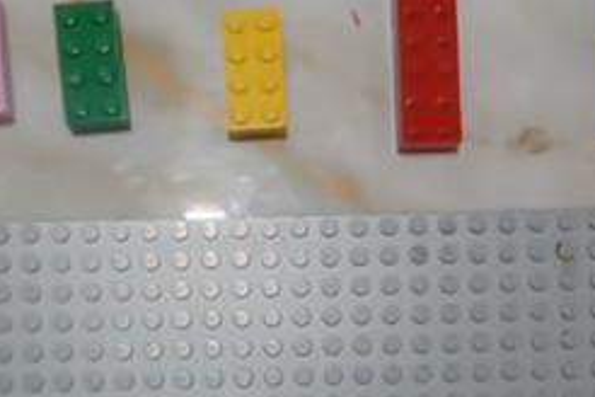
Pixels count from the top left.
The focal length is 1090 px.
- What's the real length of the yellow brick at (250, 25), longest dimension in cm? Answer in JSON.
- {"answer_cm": 3}
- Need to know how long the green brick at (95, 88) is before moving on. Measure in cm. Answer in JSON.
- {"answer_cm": 3}
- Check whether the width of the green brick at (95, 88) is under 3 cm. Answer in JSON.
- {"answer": true}
